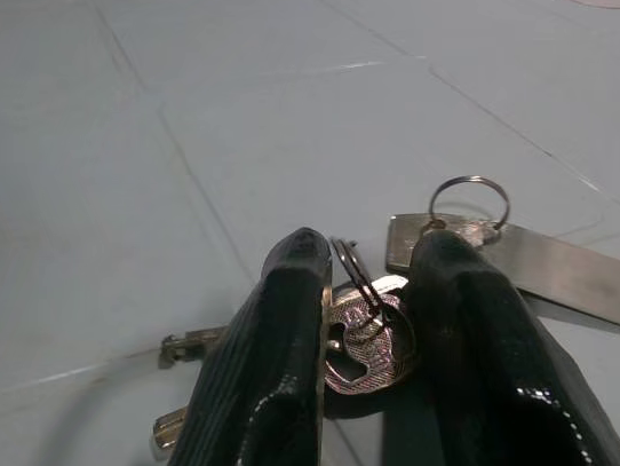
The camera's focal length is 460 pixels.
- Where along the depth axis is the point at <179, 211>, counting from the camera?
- 0.132 meters.
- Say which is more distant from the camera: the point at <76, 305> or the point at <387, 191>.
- The point at <387, 191>.
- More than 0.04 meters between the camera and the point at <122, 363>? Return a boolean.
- True
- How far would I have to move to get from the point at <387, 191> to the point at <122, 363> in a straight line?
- 0.082 meters.
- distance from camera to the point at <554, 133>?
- 0.161 meters.
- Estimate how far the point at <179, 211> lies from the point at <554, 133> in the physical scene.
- 0.131 meters.
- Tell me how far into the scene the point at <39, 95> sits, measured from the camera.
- 0.177 meters.
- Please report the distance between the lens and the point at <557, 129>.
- 0.163 meters.
